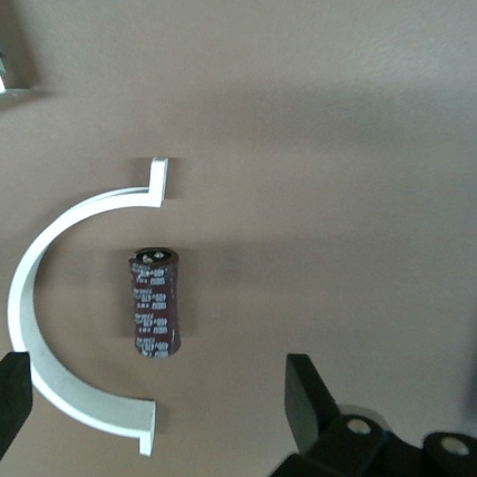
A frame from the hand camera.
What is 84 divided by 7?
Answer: 84 divided by 7 is 12.
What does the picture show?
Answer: It shows a dark cylindrical capacitor beside a white curved piece on a plain surface, with black gripper fingers at the lower edges.
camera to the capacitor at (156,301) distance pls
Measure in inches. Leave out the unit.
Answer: 9.9
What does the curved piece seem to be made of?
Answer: White plastic
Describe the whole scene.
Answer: A white C-shaped piece and a dark brown cylinder with pale printing rest on a plain greyish-brown surface. Black gripper parts reach in from the lower left and lower right. Part of another small object shows at the upper left edge.
